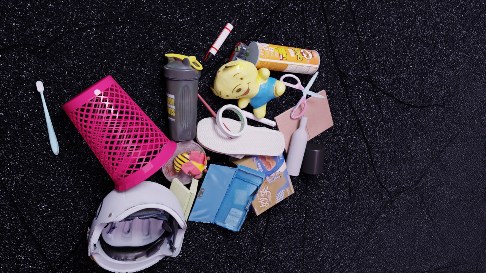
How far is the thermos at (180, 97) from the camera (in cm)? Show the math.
Edge pixels: (184, 55), (175, 141)
Physical span parallel to the image plane: about 22.6 cm
Span in pixels = sqrt((184 - 175)^2 + (141 - 55)^2) = 86 px
Focal length: about 350 px
Depth = focal length * physical span / span in pixels = 350 * 22.6 / 86 = 92.0 cm
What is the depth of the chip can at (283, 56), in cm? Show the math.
Edge pixels: (248, 53), (319, 64)
Physical span parallel to the image plane: about 21.1 cm
Span in pixels = sqrt((319 - 248)^2 + (64 - 53)^2) = 72 px
Depth = focal length * physical span / span in pixels = 350 * 21.1 / 72 = 102.6 cm
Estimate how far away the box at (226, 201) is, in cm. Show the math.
Edge pixels: (240, 165), (217, 225)
Physical span parallel to the image plane: about 19.4 cm
Span in pixels = sqrt((240 - 217)^2 + (225 - 165)^2) = 64 px
Depth = focal length * physical span / span in pixels = 350 * 19.4 / 64 = 106.1 cm
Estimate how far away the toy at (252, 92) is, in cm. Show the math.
Edge pixels: (221, 66), (278, 96)
Physical span parallel to the image plane: about 18.3 cm
Span in pixels = sqrt((278 - 221)^2 + (96 - 66)^2) = 64 px
Depth = focal length * physical span / span in pixels = 350 * 18.3 / 64 = 100.1 cm
